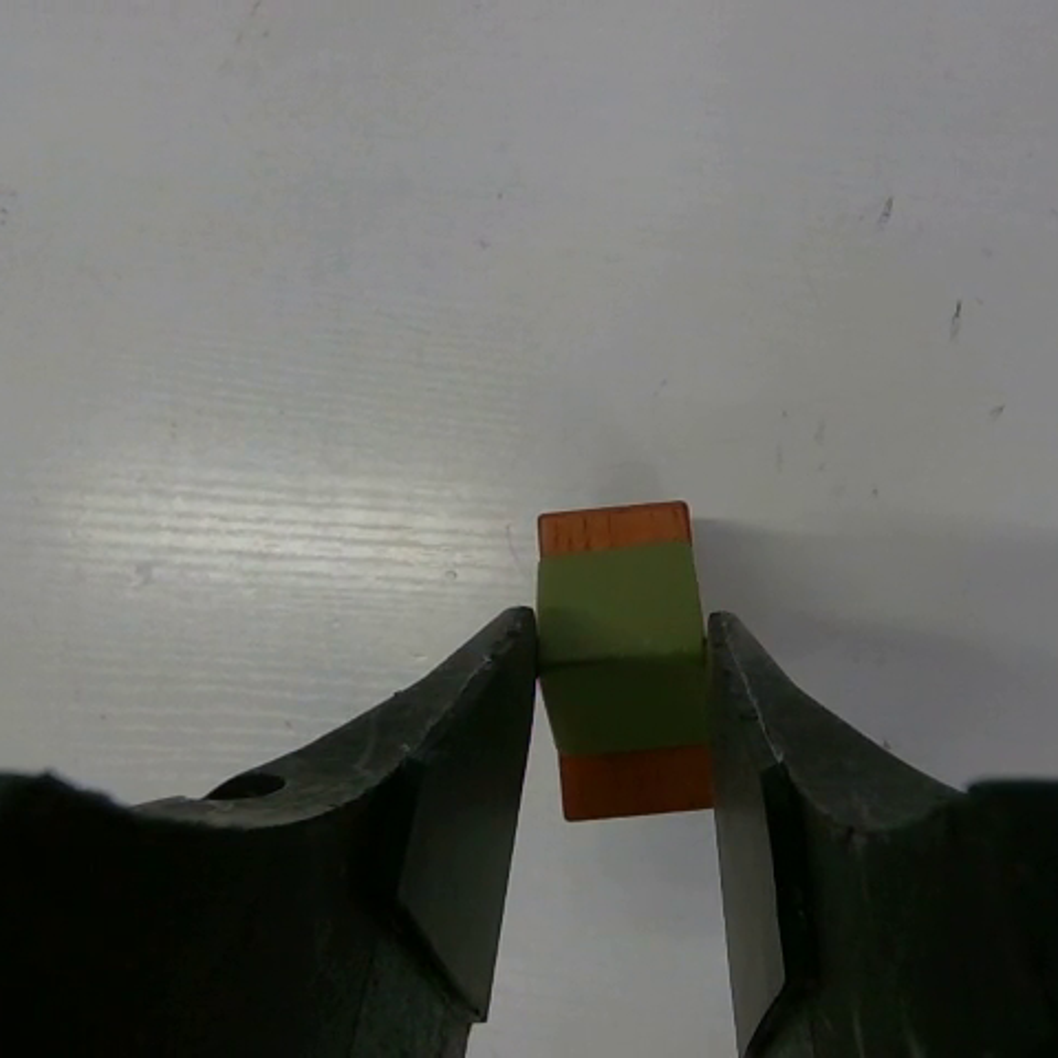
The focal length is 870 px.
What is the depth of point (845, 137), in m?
0.25
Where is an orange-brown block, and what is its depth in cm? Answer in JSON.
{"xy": [649, 781], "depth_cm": 16.4}
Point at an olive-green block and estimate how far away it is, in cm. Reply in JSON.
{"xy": [620, 611], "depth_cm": 15.3}
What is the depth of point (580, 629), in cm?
15.1
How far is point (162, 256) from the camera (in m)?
0.24
